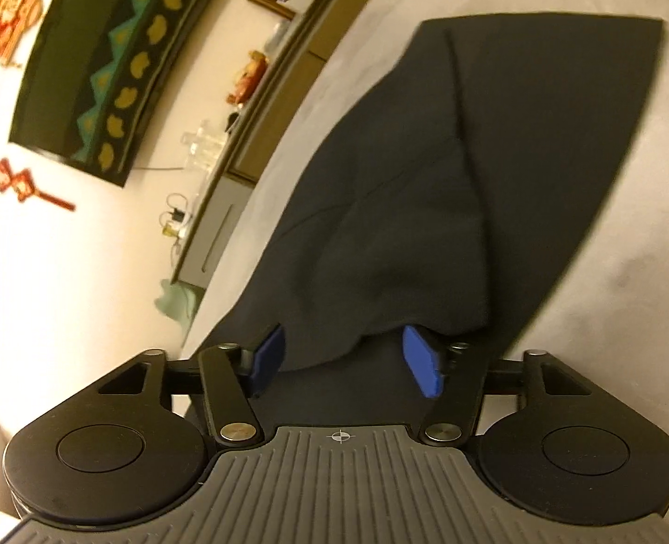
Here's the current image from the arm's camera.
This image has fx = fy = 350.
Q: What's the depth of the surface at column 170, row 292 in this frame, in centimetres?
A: Around 191.3 cm
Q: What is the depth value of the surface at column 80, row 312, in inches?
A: Around 74.6 in
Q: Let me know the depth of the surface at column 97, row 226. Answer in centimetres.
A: Around 162.9 cm
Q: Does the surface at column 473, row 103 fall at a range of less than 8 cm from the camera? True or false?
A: False
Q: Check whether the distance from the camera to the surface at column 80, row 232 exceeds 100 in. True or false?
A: False
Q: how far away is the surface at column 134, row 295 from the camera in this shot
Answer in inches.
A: Around 76.6 in
